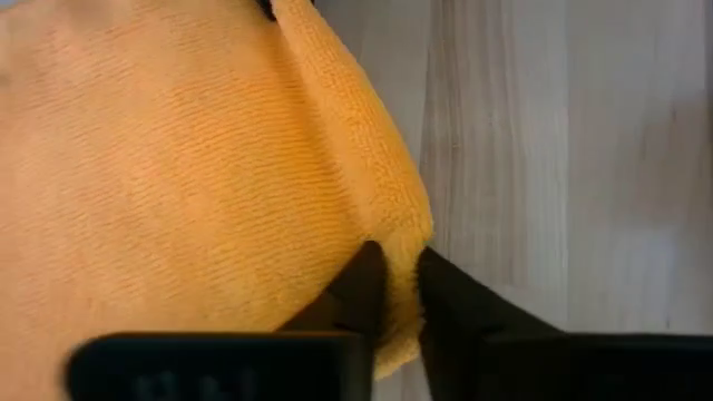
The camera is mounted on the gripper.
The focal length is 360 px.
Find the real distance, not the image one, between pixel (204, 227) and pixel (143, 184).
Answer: Roughly 2.5 cm in a straight line.
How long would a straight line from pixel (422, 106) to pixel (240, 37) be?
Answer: Around 6.2 cm.
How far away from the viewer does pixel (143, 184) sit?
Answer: 11.6 cm, roughly.
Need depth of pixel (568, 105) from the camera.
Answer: Roughly 9.6 cm from the viewpoint.
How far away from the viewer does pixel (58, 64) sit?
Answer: Roughly 11.5 cm from the viewpoint.
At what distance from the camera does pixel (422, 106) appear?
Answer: It's 9.9 cm away.
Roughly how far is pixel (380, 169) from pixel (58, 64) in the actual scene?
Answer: My estimate is 11.0 cm.
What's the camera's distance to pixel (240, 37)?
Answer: 11.2 cm, roughly.
